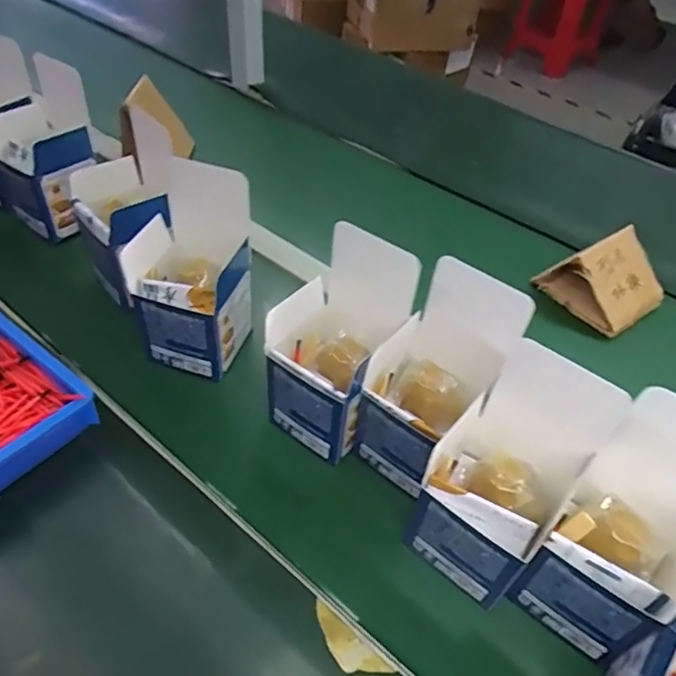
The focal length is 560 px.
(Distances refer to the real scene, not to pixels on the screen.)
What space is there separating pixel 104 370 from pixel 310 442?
36.0cm

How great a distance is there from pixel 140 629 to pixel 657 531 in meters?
0.372

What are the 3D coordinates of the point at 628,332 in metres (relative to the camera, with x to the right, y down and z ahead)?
(0.340, -0.007, 0.661)

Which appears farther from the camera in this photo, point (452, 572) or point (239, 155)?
point (239, 155)

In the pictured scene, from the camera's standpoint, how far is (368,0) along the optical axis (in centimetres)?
226.4

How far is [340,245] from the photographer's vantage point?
1.568 feet

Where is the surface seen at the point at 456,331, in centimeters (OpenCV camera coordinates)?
(9.6, -0.5, 45.7)

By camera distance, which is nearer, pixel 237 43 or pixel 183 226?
pixel 183 226

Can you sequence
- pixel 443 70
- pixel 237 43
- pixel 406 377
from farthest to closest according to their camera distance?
pixel 443 70 > pixel 237 43 > pixel 406 377

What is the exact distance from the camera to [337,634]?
403mm

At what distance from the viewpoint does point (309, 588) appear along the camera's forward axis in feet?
1.392

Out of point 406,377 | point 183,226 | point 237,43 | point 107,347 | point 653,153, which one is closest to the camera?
point 406,377

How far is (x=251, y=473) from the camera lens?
0.544 meters

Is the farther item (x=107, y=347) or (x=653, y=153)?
(x=653, y=153)

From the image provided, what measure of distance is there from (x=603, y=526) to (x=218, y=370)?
1.153 feet

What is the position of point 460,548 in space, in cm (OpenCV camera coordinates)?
(8.6, 14.8, 39.8)

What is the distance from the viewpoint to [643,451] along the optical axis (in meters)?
0.375

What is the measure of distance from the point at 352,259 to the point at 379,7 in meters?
2.156

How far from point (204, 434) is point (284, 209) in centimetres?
114.5

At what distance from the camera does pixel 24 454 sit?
435mm

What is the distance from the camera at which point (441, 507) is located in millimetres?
392

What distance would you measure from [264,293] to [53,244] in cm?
28.0

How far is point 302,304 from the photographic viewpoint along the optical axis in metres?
0.486
